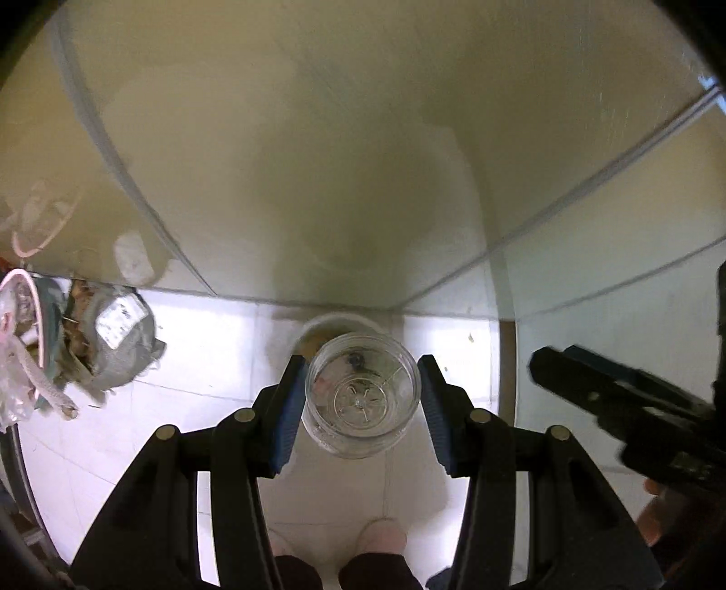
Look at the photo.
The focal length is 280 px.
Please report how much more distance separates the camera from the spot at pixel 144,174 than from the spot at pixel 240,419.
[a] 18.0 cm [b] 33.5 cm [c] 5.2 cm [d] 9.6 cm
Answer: [d] 9.6 cm
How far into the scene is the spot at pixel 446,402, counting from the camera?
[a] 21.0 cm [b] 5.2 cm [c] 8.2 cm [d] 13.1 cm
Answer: [c] 8.2 cm
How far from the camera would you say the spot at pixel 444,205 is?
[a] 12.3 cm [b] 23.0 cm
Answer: [b] 23.0 cm
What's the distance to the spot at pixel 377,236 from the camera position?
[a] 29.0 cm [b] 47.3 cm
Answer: [a] 29.0 cm
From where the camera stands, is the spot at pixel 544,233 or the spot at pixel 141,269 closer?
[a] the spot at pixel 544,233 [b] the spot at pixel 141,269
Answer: [a] the spot at pixel 544,233
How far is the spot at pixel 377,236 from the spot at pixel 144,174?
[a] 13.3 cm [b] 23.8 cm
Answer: [b] 23.8 cm
